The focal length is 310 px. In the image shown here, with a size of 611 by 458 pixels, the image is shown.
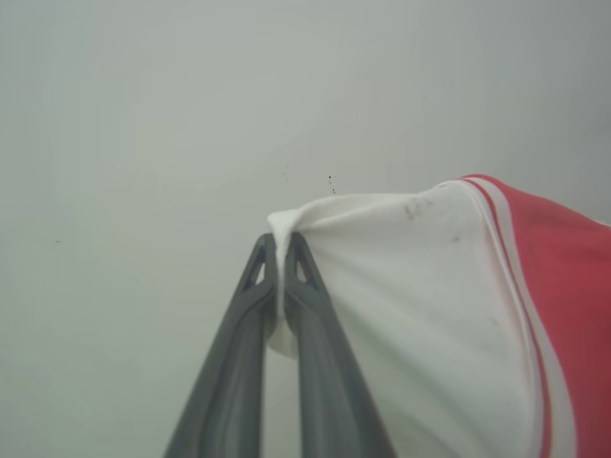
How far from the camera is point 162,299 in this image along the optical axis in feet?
1.832

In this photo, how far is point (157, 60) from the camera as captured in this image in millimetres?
475

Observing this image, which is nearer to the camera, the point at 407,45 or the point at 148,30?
the point at 148,30

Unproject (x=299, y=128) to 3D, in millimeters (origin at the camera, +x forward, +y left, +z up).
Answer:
(591, 12, 191)

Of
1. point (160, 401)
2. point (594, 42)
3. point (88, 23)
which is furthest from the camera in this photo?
point (594, 42)

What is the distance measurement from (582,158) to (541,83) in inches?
7.34

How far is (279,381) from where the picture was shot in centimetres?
58.2

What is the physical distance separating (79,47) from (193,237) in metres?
0.352

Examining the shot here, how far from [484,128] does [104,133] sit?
70.7 cm

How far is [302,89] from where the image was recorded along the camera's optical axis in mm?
590

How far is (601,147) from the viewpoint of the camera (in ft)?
2.236

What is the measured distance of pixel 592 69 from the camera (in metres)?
0.673

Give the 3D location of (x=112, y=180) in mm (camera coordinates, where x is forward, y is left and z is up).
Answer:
(479, 305, 77)

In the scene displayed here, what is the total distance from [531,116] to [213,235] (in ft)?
2.300

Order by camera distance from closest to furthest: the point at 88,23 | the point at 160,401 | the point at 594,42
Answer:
the point at 88,23
the point at 160,401
the point at 594,42

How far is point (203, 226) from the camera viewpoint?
0.566 metres

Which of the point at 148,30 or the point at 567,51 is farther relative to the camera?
the point at 567,51

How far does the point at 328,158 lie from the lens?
601 mm

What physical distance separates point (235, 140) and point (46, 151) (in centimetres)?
29.8

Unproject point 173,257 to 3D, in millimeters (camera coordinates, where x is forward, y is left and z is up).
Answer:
(558, 240, -53)

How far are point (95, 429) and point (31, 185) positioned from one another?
448 mm

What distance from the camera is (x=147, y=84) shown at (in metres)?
0.476
